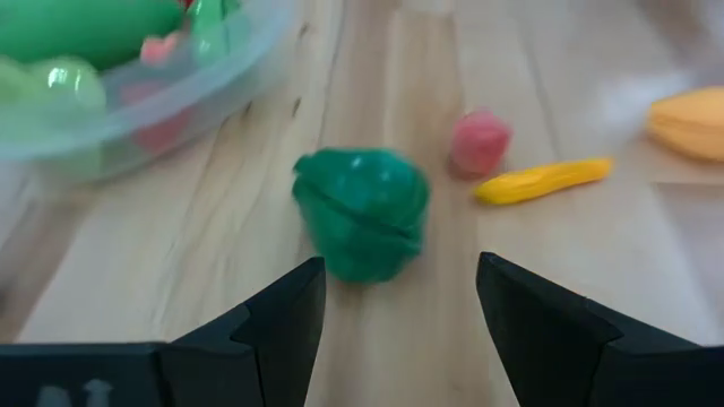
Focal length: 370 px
Input: Is the green toy pepper located at (360,191) small enough across to fit a 78 mm opening? Answer yes or no.
Output: Yes.
Input: how far away is the green toy pepper located at (360,191) from the camera in this shot
Output: Around 121 mm.
